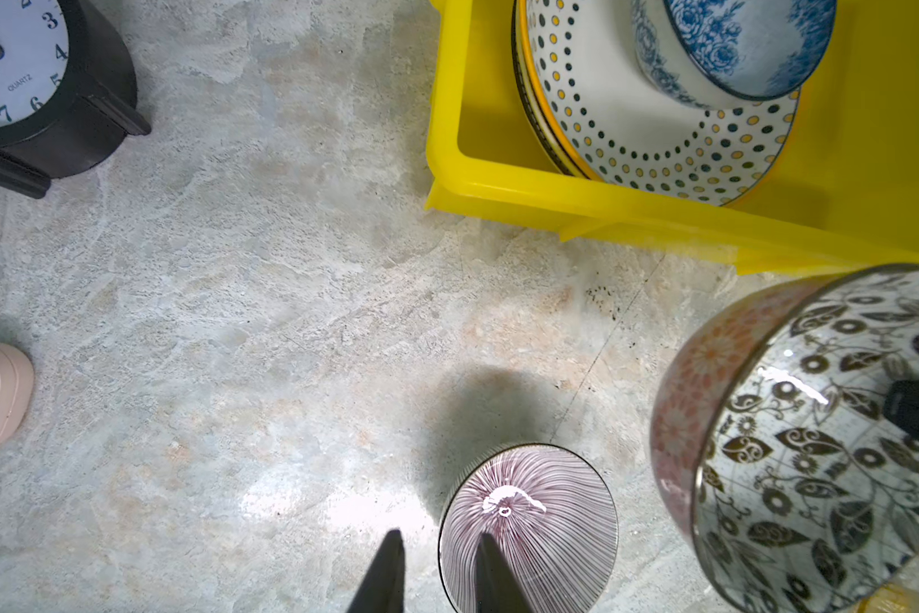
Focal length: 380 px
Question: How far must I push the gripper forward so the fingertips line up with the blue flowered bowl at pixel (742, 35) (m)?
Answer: 0.231 m

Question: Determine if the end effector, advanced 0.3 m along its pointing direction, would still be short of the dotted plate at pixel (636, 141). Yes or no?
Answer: No

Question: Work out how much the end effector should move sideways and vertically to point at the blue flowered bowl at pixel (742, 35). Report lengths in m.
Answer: Right by 0.197 m, then up by 0.137 m

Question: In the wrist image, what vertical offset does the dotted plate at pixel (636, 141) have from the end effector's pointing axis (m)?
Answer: Up by 0.080 m

